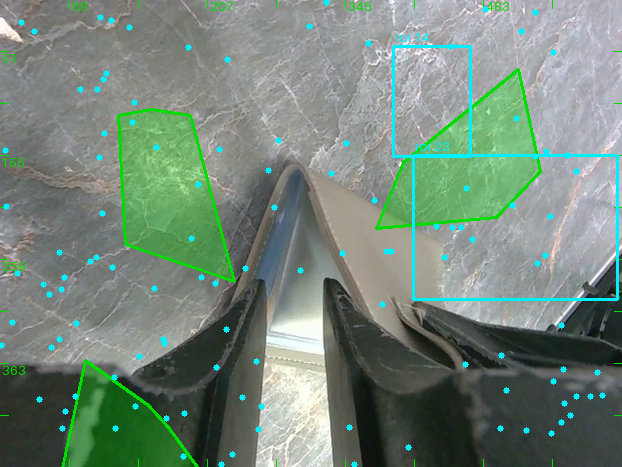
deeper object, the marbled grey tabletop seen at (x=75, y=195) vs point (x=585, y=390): The marbled grey tabletop seen at (x=75, y=195).
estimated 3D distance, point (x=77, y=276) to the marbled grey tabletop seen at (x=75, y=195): 1.0 inches.
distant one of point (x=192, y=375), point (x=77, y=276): Point (x=77, y=276).
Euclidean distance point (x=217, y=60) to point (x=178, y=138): 1.2 inches.
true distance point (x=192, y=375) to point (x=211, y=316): 3.8 inches.
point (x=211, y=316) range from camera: 6.5 inches.
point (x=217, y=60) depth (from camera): 5.5 inches.
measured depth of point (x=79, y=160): 4.8 inches.
